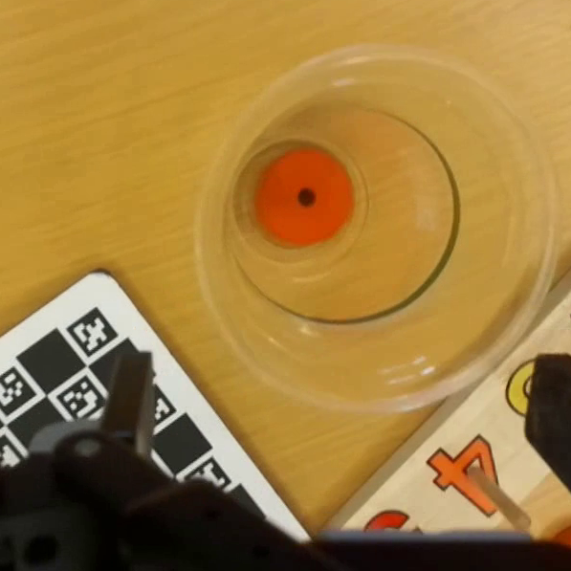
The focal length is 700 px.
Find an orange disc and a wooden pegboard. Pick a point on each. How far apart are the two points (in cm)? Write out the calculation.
Orange disc: pixel (305, 221), depth: about 28.0 cm
Wooden pegboard: pixel (557, 339), depth: about 29.1 cm
Gap across the image: about 11.6 cm
Depth gap = 29.1 - 28.0 = 1.1 cm
Distance = sqrt(gap across the image^2 + depth gap^2) = sqrt(11.6^2 + 1.1^2) = 11.7 cm
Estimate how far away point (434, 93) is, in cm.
27.9
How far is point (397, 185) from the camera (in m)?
0.285
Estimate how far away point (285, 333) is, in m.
0.292
